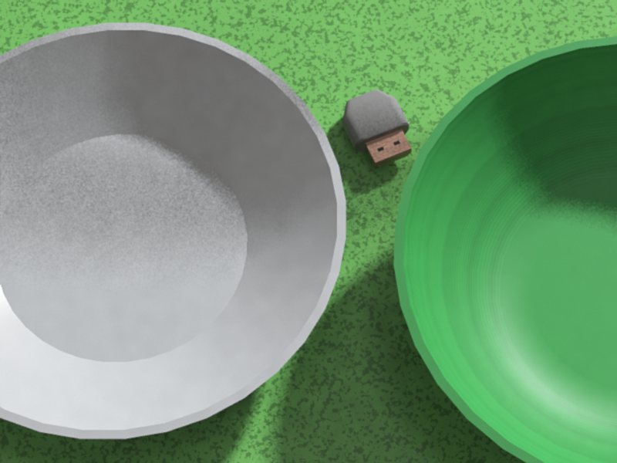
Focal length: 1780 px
Question: How far is the plate at pixel (154, 228) from where the picture was taken? No need to be exact.
Answer: Estimated at 61 cm.

Question: the depth at the plug at pixel (377, 126)? No need to be exact.
Answer: About 62 cm.

Question: Camera distance of the spot at pixel (185, 115)? No need to be exact.
Answer: That's 63 cm.

Question: How far back from the lens is the spot at pixel (479, 329)? No need to be exact.
Answer: 59 cm.

Question: How much is the distance from the plug at pixel (377, 126) to the plate at pixel (154, 228)? No need to be exact.
Answer: That's roughly 9 cm.

Question: How far apart, point to point, are the spot at pixel (29, 104) and the spot at pixel (510, 232)? No need to be exact.
Answer: About 17 cm.

Question: If I'm looking through this camera, how far away is the spot at pixel (510, 232)? No need to be exact.
Answer: 61 cm.

Question: How far is the spot at pixel (222, 400) from where the picture was taken? No need to be exact.
Answer: Maybe 56 cm.

